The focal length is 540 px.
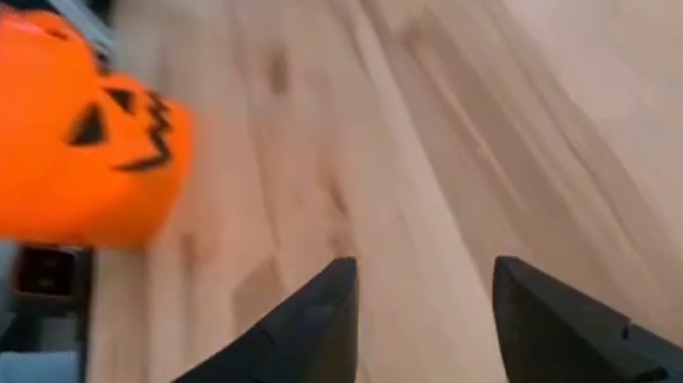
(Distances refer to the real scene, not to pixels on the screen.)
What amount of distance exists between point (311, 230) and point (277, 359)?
17.2 cm

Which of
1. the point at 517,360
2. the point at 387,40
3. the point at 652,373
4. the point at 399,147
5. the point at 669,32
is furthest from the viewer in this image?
the point at 387,40

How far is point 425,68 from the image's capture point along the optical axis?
21.0cm

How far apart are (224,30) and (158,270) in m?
0.170

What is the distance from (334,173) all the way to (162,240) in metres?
0.173

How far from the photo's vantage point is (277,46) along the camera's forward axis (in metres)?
0.314

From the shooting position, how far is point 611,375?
0.060m

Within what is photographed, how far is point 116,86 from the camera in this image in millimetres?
342

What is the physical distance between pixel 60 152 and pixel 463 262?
0.789ft

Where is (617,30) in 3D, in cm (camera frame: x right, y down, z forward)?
(8.1, -4.7, 15.0)

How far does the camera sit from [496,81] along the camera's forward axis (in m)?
0.181

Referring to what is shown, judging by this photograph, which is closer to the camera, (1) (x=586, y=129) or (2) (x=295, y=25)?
(1) (x=586, y=129)

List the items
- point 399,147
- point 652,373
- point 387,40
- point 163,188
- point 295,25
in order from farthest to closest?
point 163,188 → point 295,25 → point 387,40 → point 399,147 → point 652,373

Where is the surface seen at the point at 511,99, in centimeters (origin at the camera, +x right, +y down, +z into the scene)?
(5.6, -3.1, 17.4)

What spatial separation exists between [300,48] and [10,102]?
0.151 meters

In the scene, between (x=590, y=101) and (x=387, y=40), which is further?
(x=387, y=40)

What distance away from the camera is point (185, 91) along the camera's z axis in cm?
40.6

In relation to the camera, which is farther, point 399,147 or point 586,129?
point 399,147

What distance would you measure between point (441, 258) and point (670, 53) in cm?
9.1

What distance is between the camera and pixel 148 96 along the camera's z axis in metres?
0.363

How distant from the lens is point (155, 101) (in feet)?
1.201

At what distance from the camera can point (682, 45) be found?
135 mm

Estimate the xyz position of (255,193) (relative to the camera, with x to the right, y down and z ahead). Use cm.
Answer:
(-4.4, 0.1, 28.5)
